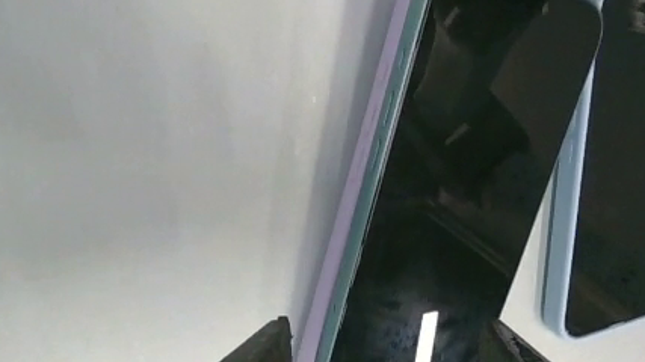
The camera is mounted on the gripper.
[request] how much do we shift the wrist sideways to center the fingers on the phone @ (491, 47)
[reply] right by 1.3 inches
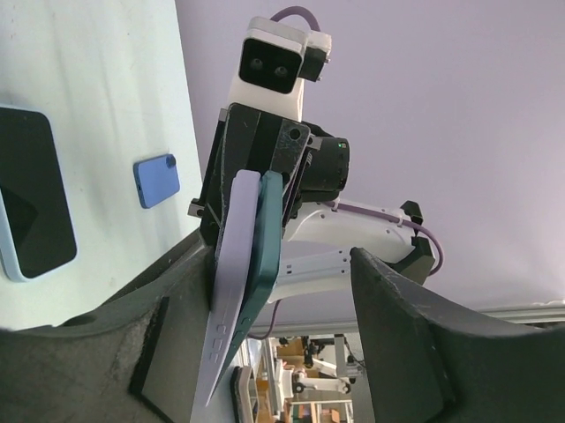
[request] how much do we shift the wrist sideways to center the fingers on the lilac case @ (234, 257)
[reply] left by 0.7 inches
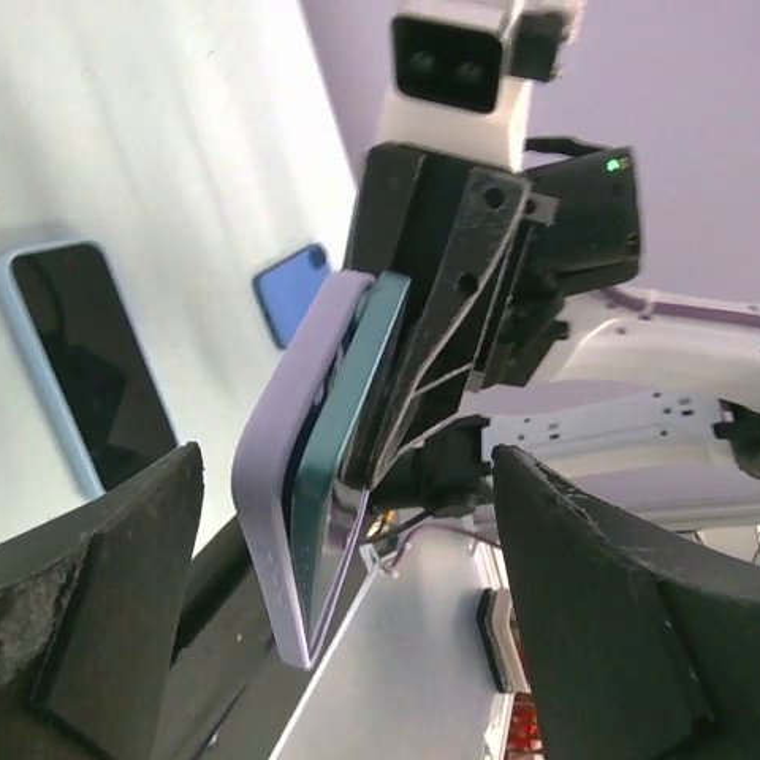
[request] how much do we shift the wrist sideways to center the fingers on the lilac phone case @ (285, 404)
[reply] left by 0.5 inches
